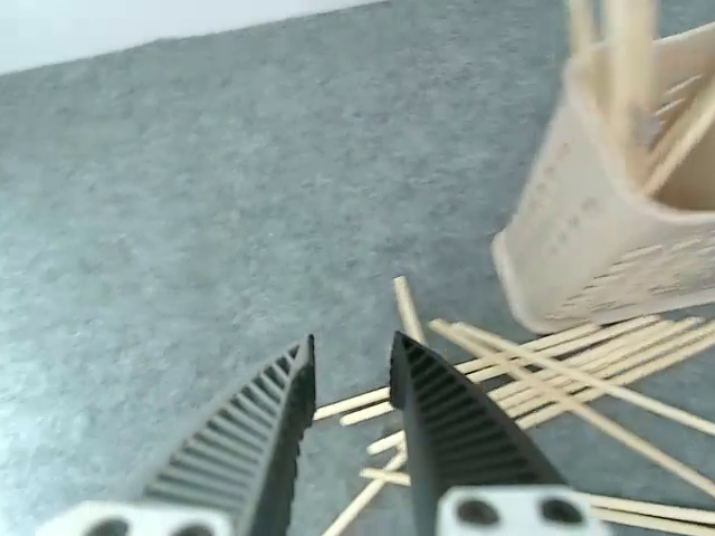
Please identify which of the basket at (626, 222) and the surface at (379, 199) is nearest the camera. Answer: the basket at (626, 222)
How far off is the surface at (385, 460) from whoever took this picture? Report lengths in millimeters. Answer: 284 millimeters
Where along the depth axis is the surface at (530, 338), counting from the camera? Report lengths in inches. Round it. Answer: 12 inches
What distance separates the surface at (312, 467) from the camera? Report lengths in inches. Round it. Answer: 11 inches
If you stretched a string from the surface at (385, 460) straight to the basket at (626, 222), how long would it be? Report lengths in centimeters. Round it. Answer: 18 centimeters
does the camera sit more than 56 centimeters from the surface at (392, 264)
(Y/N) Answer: N
